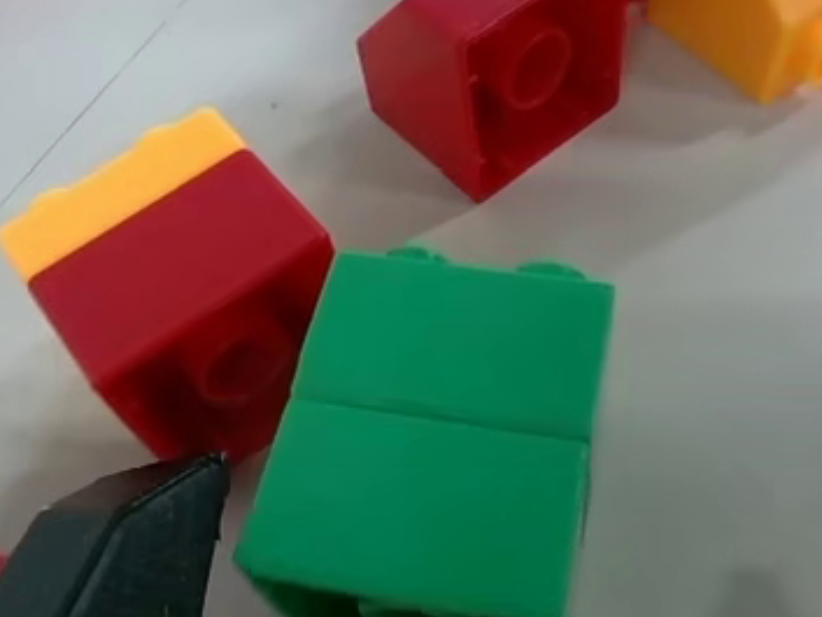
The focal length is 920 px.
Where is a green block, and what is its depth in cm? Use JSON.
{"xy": [415, 336], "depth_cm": 10.0}
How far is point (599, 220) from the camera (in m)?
0.14
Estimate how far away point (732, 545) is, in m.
0.11
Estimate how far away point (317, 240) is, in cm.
10.9
